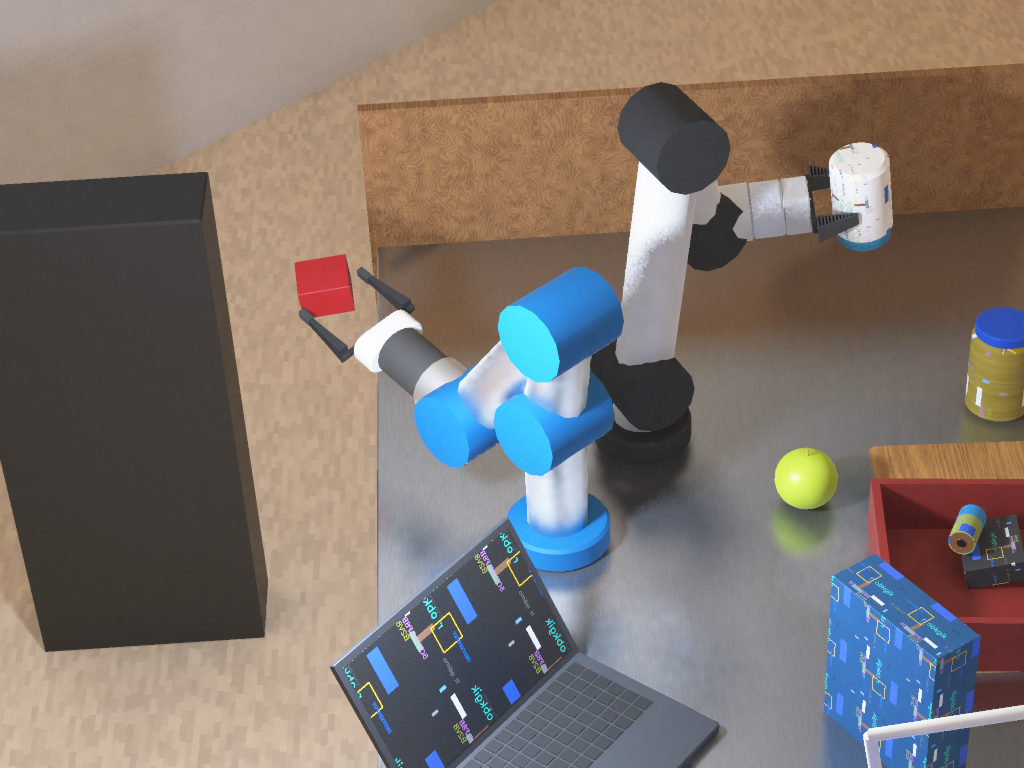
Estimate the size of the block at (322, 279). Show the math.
Physical size: about 7.5 cm
Endpoints: (319, 258), (329, 314)
Size in the image = sqrt((329 - 319)^2 + (314 - 258)^2) = 57 px
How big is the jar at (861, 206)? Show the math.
Physical size: about 14.2 cm
Endpoints: (858, 143), (864, 250)
Size in the image = sqrt((864 - 858)^2 + (250 - 143)^2) = 107 px
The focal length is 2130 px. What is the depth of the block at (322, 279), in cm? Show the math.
Distance from the camera = focal length * physical size / size in the image = 2130 * 7.5 / 57 = 280.3 cm
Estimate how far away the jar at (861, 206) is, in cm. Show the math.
Distance from the camera = focal length * physical size / size in the image = 2130 * 14.2 / 107 = 282.7 cm
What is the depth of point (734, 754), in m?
2.359
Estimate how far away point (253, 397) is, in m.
4.086
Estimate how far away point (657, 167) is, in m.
2.529
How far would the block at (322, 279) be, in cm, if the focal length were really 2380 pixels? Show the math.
Distance from the camera = focal length * physical size / size in the image = 2380 * 7.5 / 57 = 313.2 cm
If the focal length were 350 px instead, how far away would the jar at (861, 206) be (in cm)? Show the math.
Distance from the camera = focal length * physical size / size in the image = 350 * 14.2 / 107 = 46.4 cm
